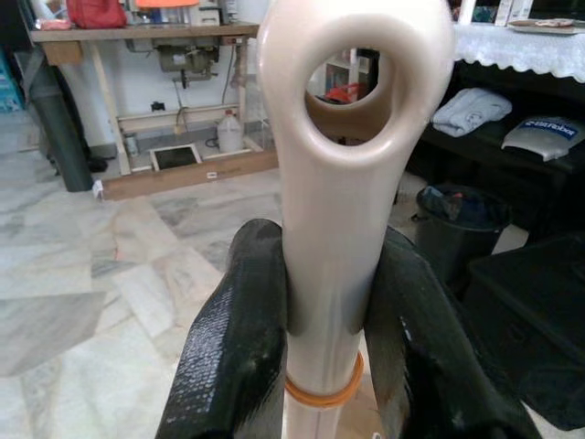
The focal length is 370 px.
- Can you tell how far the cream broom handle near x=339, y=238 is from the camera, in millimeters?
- It's roughly 68 millimetres from the lens.
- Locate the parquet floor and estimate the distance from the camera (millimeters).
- This photo doesn't show any parquet floor.
